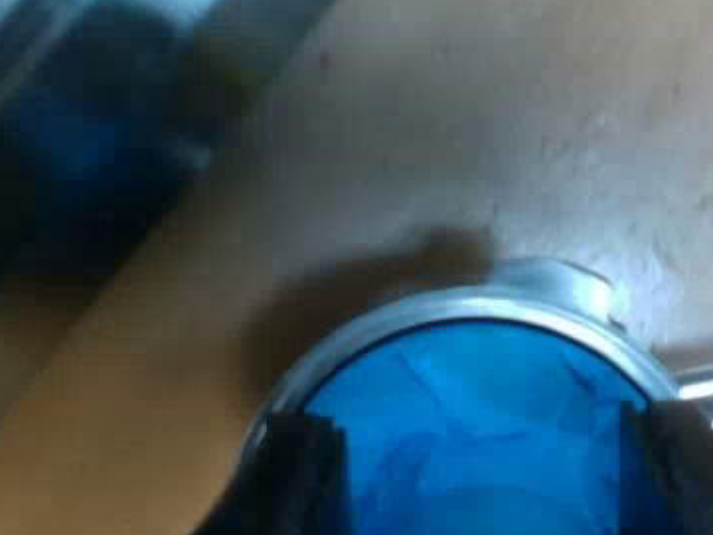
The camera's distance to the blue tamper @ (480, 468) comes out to 12.0 cm.
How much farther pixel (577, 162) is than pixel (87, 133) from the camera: 5.3 cm.
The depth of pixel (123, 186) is 14.0 cm.
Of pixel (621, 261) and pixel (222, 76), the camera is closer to pixel (222, 76).
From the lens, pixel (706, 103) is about 18.2 cm away.
